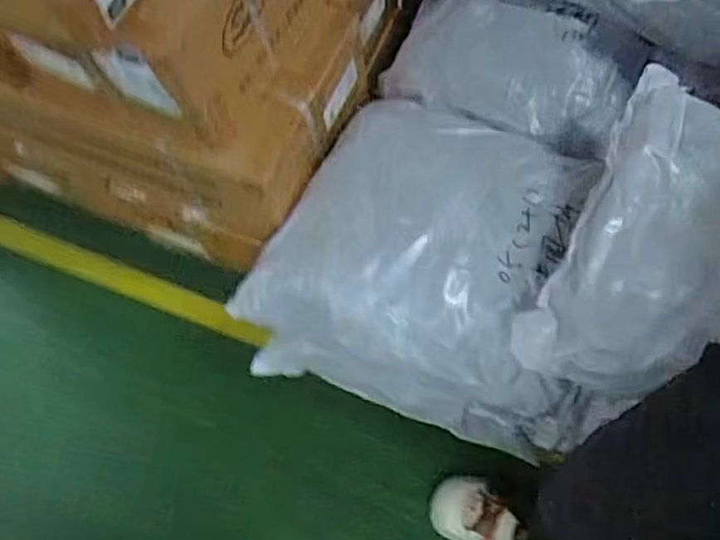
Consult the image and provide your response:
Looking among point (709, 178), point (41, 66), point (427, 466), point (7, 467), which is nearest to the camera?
point (709, 178)

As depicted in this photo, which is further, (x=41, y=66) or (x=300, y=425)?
(x=300, y=425)

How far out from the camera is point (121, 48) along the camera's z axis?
0.687m

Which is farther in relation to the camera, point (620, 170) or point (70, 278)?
point (70, 278)

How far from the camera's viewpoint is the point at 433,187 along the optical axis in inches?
34.80

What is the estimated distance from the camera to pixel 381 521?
1.098 metres

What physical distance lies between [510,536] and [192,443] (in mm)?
558

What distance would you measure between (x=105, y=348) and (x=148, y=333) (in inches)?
3.16

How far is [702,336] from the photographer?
65.4 centimetres

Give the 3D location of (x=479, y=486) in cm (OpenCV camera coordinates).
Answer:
(19.1, 34.5, 104.4)

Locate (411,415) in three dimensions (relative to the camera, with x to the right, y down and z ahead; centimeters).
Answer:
(7.7, 21.8, 99.9)

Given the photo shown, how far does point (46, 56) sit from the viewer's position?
0.811 meters

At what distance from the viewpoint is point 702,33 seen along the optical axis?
2.851 ft

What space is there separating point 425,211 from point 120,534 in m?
0.748

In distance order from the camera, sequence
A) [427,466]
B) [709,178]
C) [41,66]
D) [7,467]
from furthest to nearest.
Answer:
1. [7,467]
2. [427,466]
3. [41,66]
4. [709,178]

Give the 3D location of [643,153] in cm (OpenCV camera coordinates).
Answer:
(33.5, -13.8, 76.2)

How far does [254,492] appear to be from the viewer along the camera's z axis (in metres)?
1.133

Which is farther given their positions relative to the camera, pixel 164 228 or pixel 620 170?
pixel 164 228

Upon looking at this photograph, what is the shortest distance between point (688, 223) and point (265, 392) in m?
0.761

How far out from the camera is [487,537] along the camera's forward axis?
1.021 meters

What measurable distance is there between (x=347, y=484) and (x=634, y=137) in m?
0.716

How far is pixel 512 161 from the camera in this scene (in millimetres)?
908

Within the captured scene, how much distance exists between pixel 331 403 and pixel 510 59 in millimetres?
638
